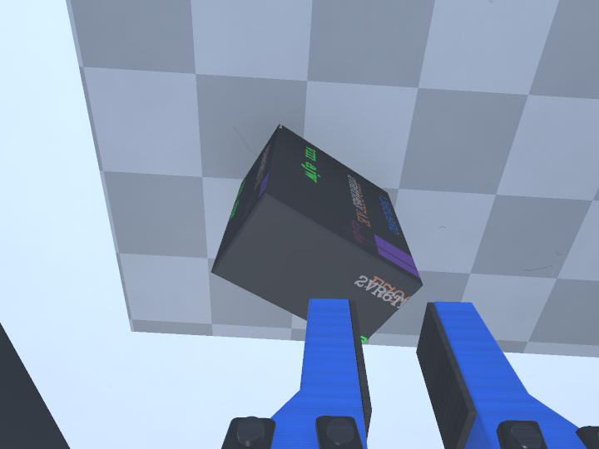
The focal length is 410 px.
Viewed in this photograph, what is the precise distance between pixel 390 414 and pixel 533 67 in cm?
24.1

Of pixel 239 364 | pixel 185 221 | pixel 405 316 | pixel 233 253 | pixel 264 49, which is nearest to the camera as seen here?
pixel 233 253

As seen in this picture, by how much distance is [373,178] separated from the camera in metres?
0.21

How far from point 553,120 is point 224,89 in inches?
5.98

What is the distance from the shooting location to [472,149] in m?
0.20

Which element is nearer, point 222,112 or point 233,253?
point 233,253

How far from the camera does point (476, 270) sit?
234mm

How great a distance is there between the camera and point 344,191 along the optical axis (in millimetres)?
172

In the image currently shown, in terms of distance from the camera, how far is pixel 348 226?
14.6 cm

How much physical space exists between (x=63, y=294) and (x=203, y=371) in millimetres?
101

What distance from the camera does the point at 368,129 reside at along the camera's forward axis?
195 millimetres

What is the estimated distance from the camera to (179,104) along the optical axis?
0.626ft

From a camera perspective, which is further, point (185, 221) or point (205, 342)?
point (205, 342)

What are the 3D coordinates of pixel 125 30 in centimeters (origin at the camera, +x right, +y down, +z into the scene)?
(-7.4, -8.2, 17.6)

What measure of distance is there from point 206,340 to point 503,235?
18.8 centimetres

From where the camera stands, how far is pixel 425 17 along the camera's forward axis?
0.17 m

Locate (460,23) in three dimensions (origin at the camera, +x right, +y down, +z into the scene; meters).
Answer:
(0.067, -0.083, 0.172)
